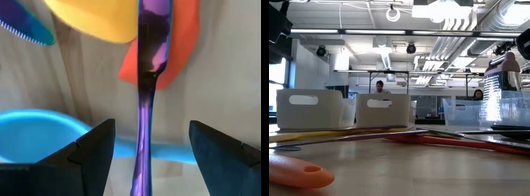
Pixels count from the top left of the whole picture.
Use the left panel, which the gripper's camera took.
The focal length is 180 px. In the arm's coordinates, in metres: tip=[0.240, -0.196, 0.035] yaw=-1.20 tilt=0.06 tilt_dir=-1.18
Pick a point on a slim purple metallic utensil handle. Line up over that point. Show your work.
Slim purple metallic utensil handle: at (145, 125)
Where the gripper would land: (148, 119)
Gap right in the picture ≈ -0.002 m
Gap up in the picture ≈ -0.005 m
Picture right, in the arm's axes = (cos(yaw), sin(yaw)) = (cos(-1.20), sin(-1.20)) = (0.362, -0.932)
Picture up, in the arm's axes = (-sin(yaw), cos(yaw)) = (0.932, 0.362)
Move = gap right × picture right + gap up × picture up = -0.002 × (0.362, -0.932) + (-0.005) × (0.932, 0.362) = (-0.005, 0.000) m
Target = tip + move = (0.240, -0.196) + (-0.005, 0.000) = (0.235, -0.196) m
Distance to move = √((-0.005)² + 0.000²) = 0.005 m
Lined up before the move (within 0.02 m)? 0.005 < 0.02, so yes
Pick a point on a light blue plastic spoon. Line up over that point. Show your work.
Light blue plastic spoon: at (25, 133)
Where the gripper would land: (148, 119)
Gap right in the picture ≈ -0.096 m
Gap up in the picture ≈ -0.017 m
Picture right, in the arm's axes = (cos(yaw), sin(yaw)) = (cos(-1.20), sin(-1.20)) = (0.362, -0.932)
Picture up, in the arm's axes = (-sin(yaw), cos(yaw)) = (0.932, 0.362)
Move = gap right × picture right + gap up × picture up = -0.096 × (0.362, -0.932) + (-0.017) × (0.932, 0.362) = (-0.051, 0.083) m
Target = tip + move = (0.240, -0.196) + (-0.051, 0.083) = (0.189, -0.113) m
Distance to move = √((-0.051)² + 0.083²) = 0.097 m
Lined up before the move (within 0.02 m)? 0.097 ≥ 0.02, so no
